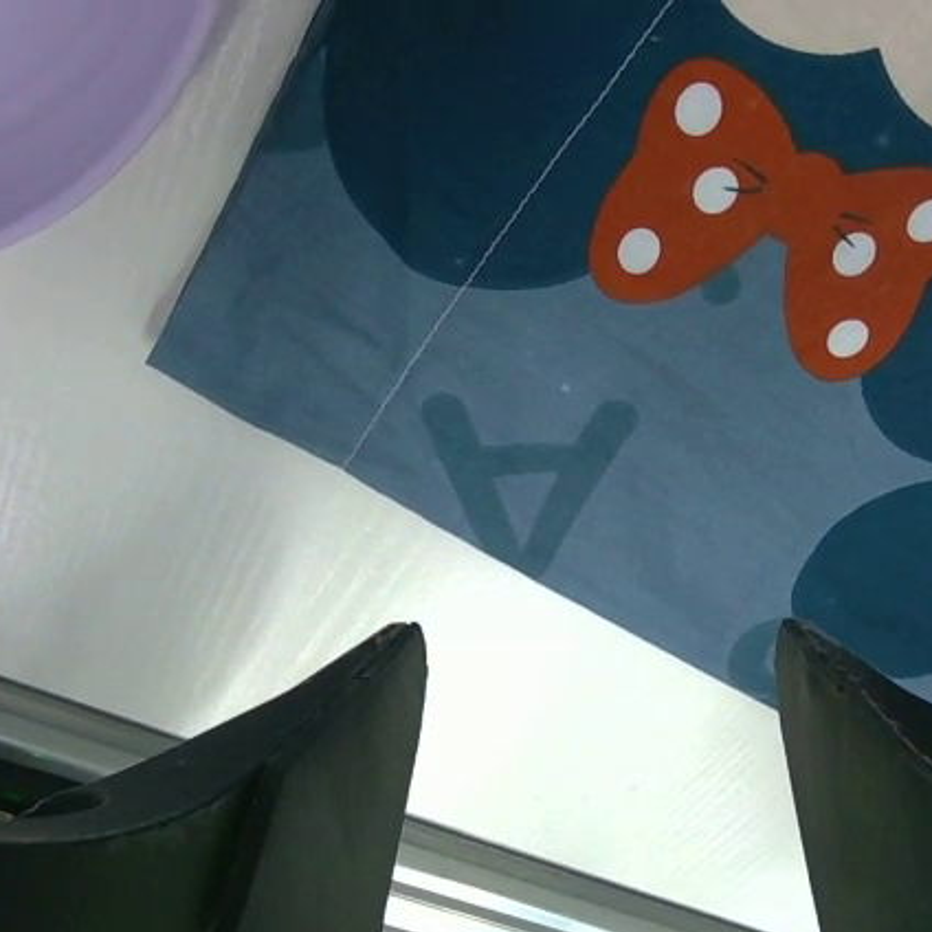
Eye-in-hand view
The separation between the fingertips and the purple plate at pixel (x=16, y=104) measures 0.148 metres.
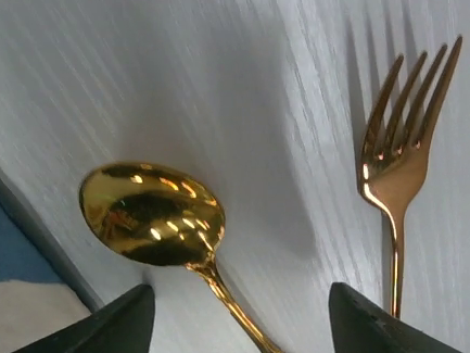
The separation between the fingertips and the gold spoon measures 0.053 metres.
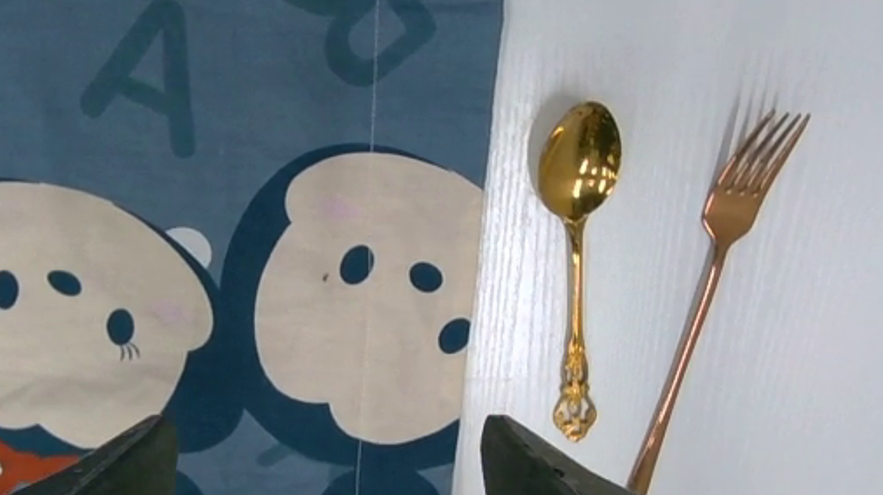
The separation between the fingertips and the gold fork measures 0.249 metres.
